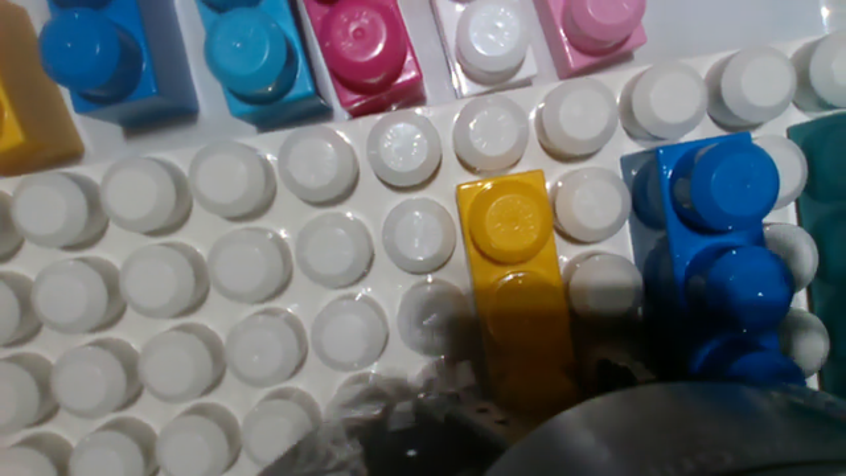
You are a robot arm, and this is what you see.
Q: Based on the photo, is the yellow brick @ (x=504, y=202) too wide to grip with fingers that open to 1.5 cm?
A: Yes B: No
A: A
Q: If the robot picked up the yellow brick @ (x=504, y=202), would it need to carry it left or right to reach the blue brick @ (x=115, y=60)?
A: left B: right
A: A
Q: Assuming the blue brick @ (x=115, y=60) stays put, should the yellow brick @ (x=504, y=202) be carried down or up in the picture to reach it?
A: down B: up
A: B
